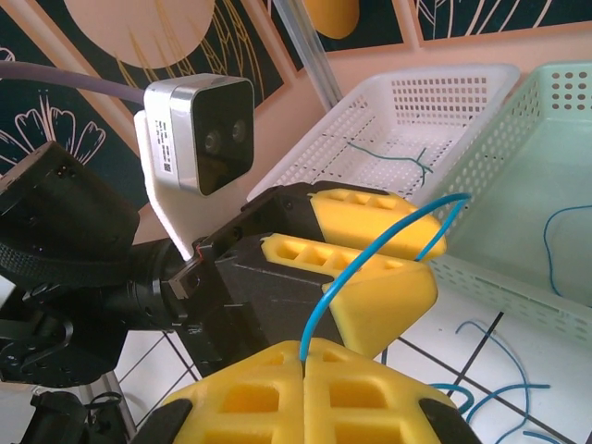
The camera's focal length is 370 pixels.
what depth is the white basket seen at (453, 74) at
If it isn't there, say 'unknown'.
533 mm

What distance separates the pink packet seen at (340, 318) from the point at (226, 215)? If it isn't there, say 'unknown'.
unknown

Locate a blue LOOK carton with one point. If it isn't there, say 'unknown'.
unknown

